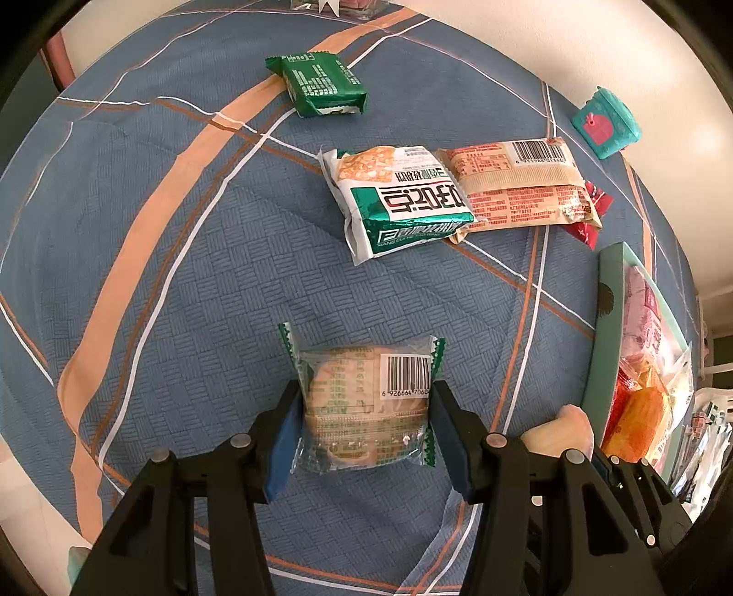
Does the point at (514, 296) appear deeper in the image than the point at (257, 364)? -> yes
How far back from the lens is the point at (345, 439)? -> 9.7 centimetres
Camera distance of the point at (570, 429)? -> 11.6 centimetres
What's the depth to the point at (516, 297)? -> 15.4 centimetres
